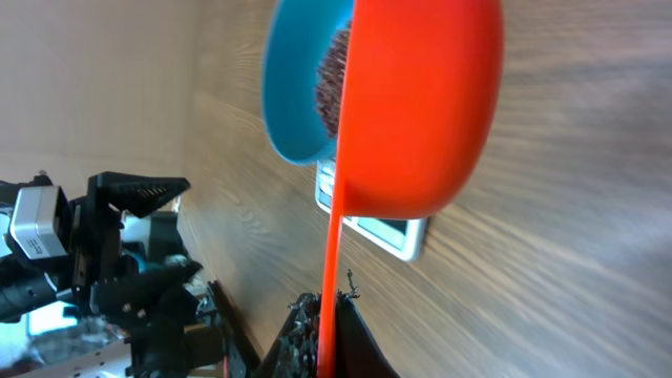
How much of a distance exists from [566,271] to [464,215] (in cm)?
7.6

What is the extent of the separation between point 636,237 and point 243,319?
1.890ft

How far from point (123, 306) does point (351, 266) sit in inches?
8.41

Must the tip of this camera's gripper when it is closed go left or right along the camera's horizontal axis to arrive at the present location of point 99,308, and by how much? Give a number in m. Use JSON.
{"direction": "left", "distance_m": 0.179}

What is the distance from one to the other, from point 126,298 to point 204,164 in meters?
0.61

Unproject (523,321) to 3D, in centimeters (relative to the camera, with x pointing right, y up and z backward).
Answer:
(12.7, -9.0, -22.6)

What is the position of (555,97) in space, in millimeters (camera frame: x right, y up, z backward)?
(142, 57, -215)

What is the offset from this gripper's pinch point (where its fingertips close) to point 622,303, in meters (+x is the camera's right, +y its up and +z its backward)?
(0.158, -0.029, -0.090)

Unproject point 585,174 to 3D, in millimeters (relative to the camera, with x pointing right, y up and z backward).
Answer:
(150, 8, -201)

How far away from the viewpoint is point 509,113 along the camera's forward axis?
0.783 feet

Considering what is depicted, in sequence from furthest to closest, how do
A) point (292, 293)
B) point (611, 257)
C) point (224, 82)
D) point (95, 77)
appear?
point (95, 77), point (224, 82), point (292, 293), point (611, 257)

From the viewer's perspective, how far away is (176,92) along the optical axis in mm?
940

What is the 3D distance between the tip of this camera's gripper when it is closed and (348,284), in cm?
28.9

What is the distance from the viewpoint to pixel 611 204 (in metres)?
0.19

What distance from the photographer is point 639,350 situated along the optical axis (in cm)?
17.9

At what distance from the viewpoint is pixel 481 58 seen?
0.09m

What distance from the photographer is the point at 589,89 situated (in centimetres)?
20.1

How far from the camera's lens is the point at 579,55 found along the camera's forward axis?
0.21m

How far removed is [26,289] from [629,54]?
463 millimetres

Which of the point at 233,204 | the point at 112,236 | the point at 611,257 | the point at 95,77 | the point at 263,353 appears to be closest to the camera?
the point at 611,257

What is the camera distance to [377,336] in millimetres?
335

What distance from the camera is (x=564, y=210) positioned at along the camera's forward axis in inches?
8.23

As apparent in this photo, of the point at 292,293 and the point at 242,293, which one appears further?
the point at 242,293

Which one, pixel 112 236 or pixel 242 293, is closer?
pixel 112 236

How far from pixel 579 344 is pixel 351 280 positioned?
0.697 ft

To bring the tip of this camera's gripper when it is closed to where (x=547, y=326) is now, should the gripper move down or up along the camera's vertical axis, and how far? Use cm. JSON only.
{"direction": "down", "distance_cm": 5.3}
